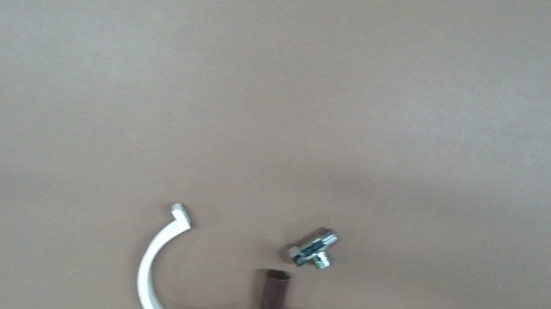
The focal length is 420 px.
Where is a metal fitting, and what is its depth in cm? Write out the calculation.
Pixel: (310, 249)
Edge pixels: (296, 265), (338, 238)
Size in the image = sqrt((338 - 296)^2 + (265 - 238)^2) = 50 px
True size: about 5.9 cm
Depth = focal length * true size / size in the image = 420 * 5.9 / 50 = 49.6 cm
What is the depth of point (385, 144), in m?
0.50
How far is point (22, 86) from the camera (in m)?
0.43
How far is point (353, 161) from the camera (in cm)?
49.9
